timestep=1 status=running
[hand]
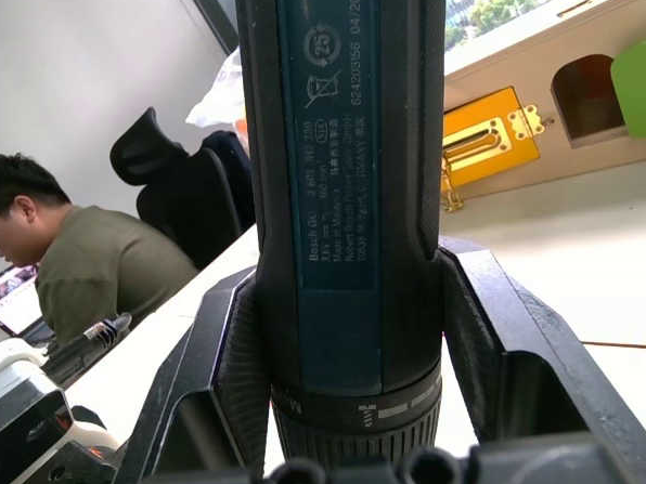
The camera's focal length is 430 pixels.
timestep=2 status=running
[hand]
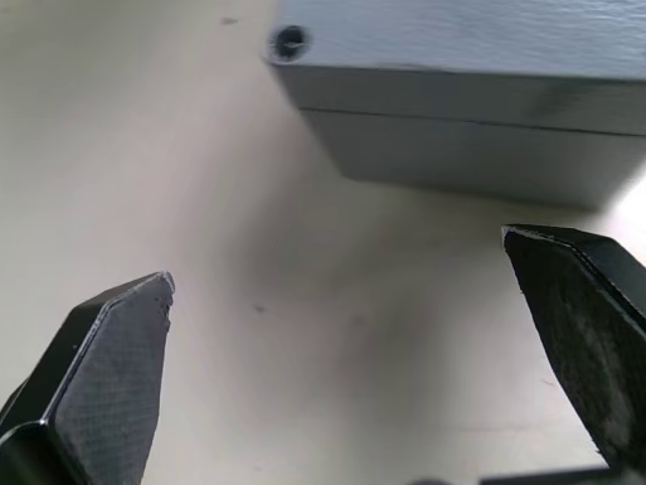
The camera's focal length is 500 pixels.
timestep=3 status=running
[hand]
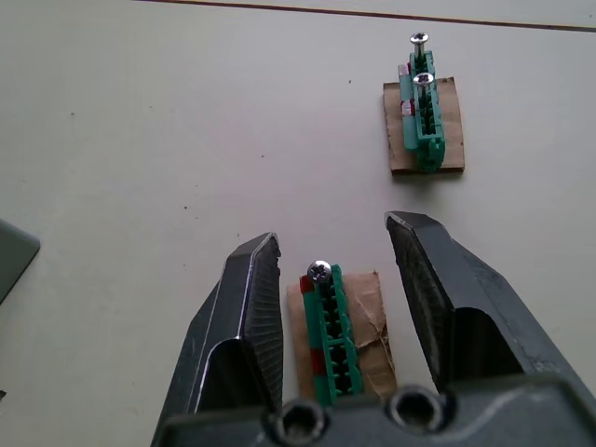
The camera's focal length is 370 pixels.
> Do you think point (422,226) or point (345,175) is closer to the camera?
Point (422,226).
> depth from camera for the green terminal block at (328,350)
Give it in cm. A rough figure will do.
10cm.
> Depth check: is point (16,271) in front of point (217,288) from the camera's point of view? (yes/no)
No.
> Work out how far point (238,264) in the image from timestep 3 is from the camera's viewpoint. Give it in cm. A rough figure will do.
8cm.
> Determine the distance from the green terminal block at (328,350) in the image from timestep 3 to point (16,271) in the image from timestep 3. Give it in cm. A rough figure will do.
14cm.
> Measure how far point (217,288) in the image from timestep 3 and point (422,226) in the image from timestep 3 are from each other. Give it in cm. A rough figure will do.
5cm.
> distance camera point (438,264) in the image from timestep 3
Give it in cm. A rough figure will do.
7cm.
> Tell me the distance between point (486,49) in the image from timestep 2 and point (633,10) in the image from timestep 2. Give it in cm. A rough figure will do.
2cm.
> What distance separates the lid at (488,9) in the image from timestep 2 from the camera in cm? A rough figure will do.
8cm.
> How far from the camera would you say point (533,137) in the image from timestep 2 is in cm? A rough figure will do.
10cm.
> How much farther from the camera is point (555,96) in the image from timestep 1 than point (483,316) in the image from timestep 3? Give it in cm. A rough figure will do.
25cm.
